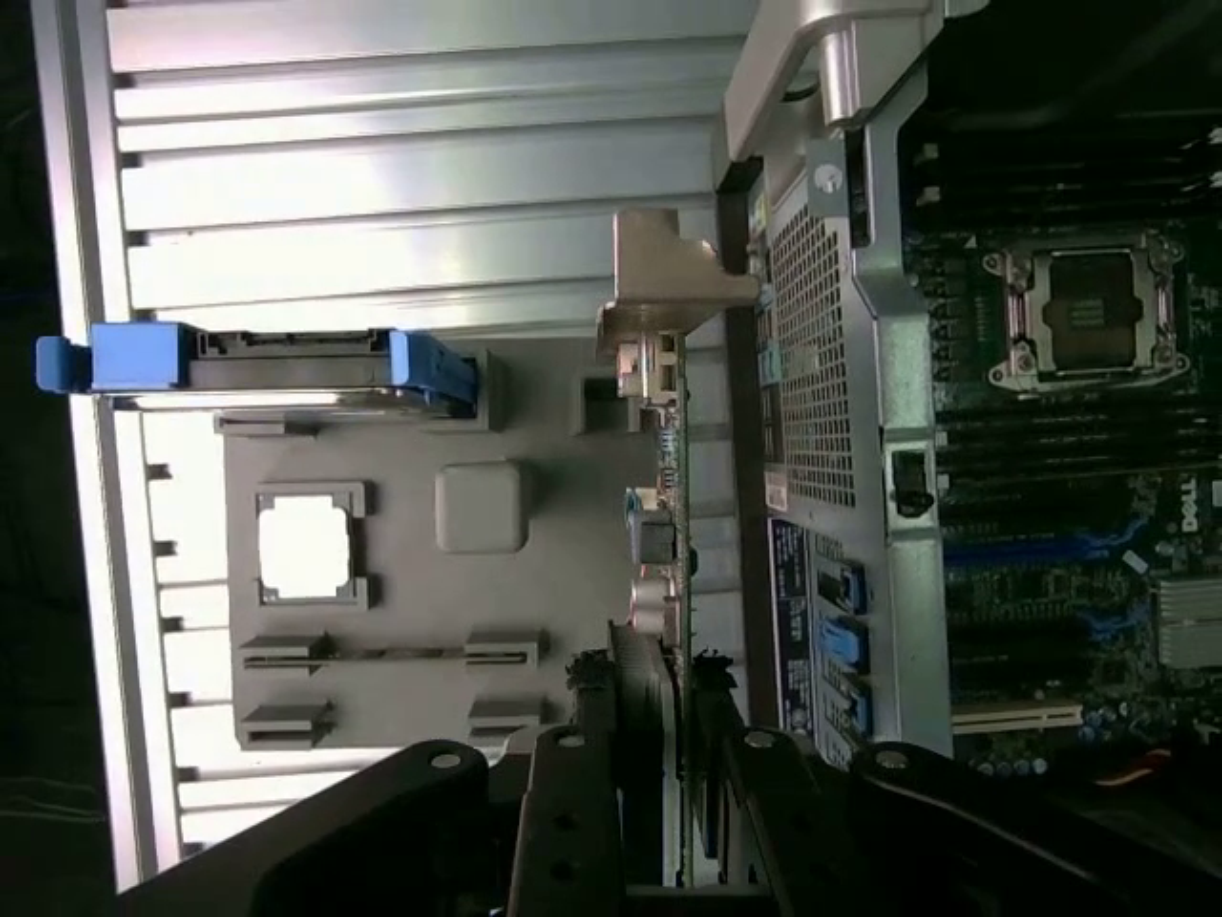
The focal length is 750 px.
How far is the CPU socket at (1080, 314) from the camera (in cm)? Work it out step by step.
Actual size ≈ 8.3 cm
Edges: (1006, 319), (1172, 308)
Size in the image = √((1172 - 1006)² + (319 - 308)²) = 166 px
Distance = focal length × actual size / size in the image = 750 × 8.3 / 166 = 37.5 cm
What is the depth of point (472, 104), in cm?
37.8
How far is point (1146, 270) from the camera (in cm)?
36.1
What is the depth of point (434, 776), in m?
0.095
